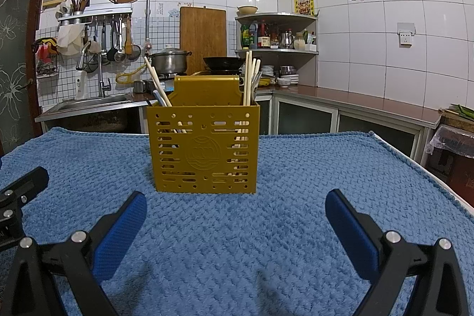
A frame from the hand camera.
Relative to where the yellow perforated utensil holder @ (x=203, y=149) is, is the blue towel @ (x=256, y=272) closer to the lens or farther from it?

closer

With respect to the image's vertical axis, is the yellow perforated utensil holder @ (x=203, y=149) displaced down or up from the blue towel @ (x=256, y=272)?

up

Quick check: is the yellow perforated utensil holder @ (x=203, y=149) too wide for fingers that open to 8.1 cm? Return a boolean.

true

